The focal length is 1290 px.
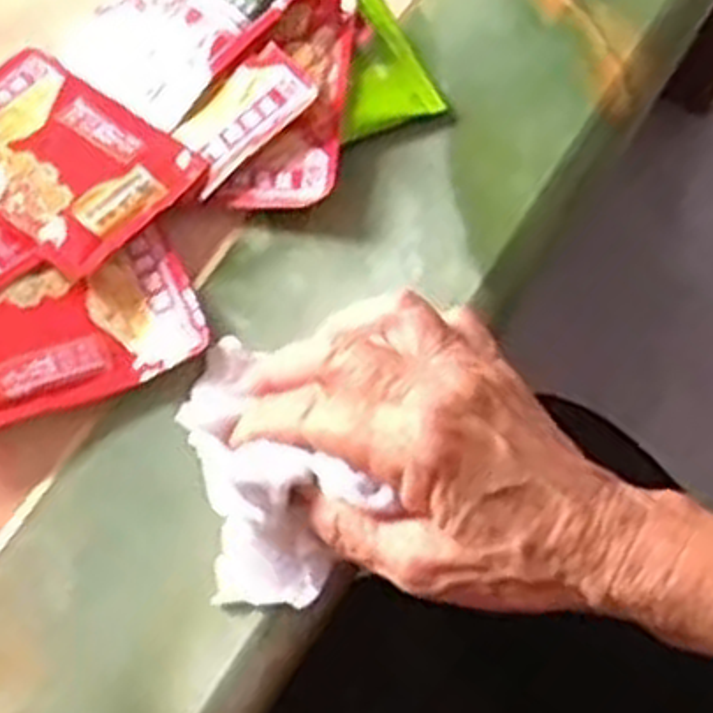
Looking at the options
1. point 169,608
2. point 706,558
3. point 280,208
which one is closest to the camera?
point 706,558

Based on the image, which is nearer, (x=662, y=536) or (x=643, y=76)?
(x=662, y=536)

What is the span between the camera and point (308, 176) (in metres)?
0.482

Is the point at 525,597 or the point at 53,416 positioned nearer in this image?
the point at 525,597

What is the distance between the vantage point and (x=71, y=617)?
1.424 ft

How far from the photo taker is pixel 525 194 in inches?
19.16

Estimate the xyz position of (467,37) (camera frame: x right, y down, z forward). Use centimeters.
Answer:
(4.5, -13.0, 51.6)

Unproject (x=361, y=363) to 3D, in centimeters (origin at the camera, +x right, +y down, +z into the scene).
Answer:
(0.2, 0.2, 41.7)

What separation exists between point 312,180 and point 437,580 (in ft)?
0.530

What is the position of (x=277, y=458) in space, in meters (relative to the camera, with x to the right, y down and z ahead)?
(-0.025, 0.032, 0.418)

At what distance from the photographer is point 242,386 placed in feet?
1.460

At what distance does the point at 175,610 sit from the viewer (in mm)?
435

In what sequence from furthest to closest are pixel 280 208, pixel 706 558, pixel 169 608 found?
pixel 280 208 > pixel 169 608 > pixel 706 558

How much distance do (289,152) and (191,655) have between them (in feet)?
0.613

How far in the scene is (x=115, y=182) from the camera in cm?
47.5

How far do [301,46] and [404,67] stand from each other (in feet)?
0.138

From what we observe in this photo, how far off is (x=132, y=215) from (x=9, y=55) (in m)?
0.107

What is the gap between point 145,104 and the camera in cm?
50.1

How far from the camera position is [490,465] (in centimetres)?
39.2

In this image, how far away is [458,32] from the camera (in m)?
0.517

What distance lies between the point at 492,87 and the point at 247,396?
0.168 meters

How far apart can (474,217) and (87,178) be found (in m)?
0.146

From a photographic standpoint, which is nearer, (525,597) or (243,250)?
(525,597)
